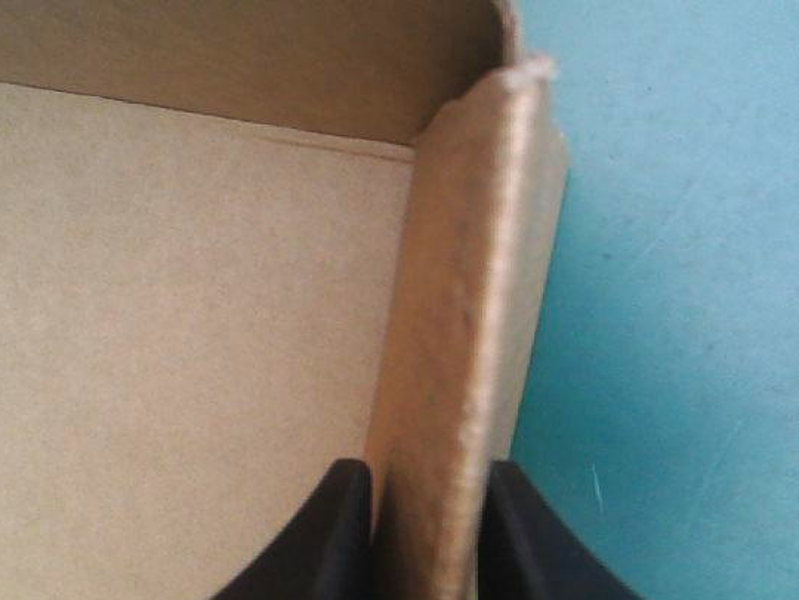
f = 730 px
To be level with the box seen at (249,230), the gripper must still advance 8.4 centimetres.
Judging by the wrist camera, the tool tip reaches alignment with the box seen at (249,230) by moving up.
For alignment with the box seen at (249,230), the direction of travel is left.
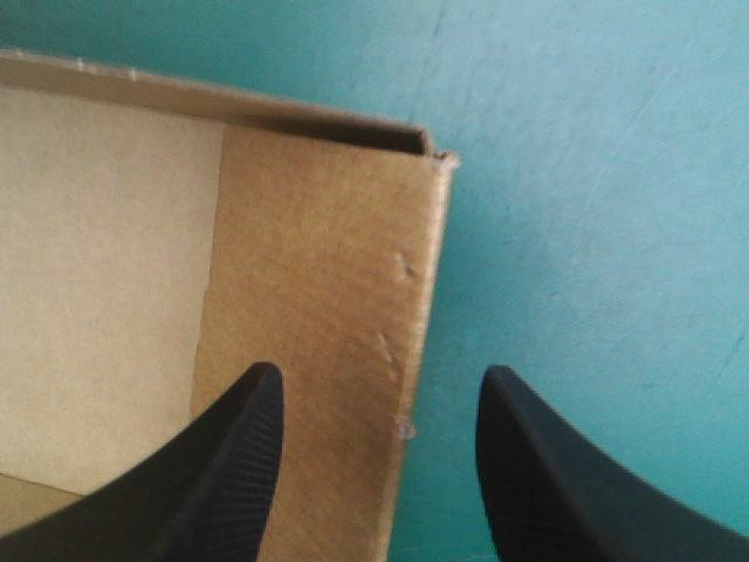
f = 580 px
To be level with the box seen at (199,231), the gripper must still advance 12.8 centimetres.
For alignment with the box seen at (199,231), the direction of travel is left.
